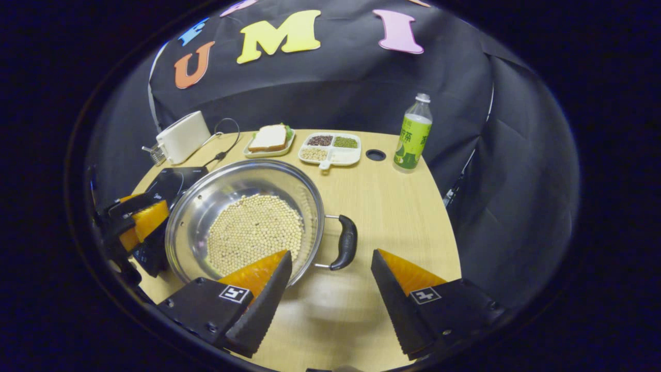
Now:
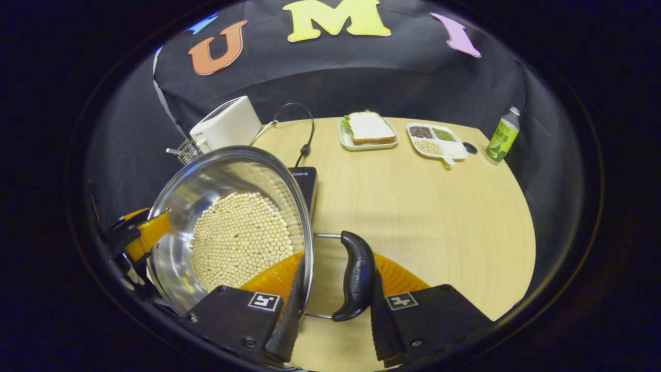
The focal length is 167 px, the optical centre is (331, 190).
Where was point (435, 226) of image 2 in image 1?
[271, 223]
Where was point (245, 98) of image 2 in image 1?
[198, 112]
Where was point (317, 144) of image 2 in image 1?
[232, 152]
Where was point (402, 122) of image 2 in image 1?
[308, 132]
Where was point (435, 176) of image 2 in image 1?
hidden
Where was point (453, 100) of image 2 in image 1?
[387, 108]
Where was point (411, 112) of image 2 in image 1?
[338, 124]
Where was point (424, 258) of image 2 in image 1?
[246, 248]
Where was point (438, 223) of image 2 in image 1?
[275, 222]
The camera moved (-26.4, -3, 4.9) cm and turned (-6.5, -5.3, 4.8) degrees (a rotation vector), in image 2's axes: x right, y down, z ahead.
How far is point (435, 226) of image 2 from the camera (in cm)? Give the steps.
Match in image 1: (271, 223)
Lens distortion: too large to triangulate
Depth by eye ≈ 25.2 cm
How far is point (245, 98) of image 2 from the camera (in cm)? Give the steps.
Match in image 1: (198, 112)
Lens distortion: too large to triangulate
Depth by eye ≈ 41.3 cm
